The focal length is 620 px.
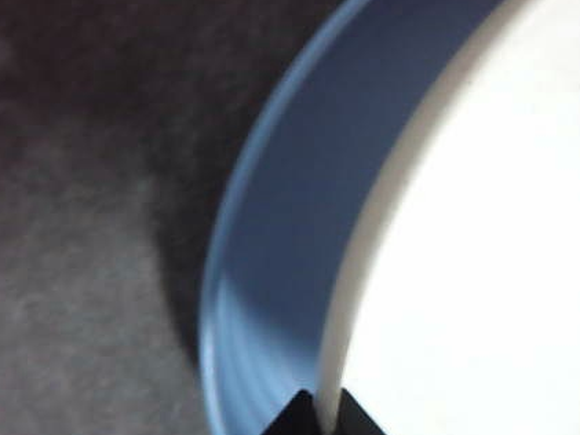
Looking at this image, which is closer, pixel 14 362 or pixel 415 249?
pixel 415 249

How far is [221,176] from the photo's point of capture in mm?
156

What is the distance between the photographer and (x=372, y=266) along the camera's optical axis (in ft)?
0.281

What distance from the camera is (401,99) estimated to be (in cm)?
15.8

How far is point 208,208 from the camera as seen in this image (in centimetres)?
15.7

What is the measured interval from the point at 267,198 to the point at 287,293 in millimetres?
26

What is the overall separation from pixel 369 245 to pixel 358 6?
87 mm

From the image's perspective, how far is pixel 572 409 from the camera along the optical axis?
6.86 inches

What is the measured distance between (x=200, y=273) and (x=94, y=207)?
3.2 cm

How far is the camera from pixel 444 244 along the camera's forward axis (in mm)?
124

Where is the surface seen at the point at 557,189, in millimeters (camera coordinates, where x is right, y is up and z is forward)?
(57, 6, 132)

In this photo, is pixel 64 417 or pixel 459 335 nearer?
pixel 459 335

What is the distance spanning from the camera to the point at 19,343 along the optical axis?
0.478ft

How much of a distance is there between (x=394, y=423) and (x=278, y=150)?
69mm

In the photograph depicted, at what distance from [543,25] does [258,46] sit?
6.4cm

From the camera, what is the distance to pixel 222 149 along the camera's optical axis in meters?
0.153

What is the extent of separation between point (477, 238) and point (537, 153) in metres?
0.021

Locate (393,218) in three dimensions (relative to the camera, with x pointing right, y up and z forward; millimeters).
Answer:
(14, 0, 84)

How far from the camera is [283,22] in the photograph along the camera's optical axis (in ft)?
0.493

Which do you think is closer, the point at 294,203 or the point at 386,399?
the point at 386,399

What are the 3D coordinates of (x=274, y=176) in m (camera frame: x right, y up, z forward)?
(-0.004, 0.010, 0.154)
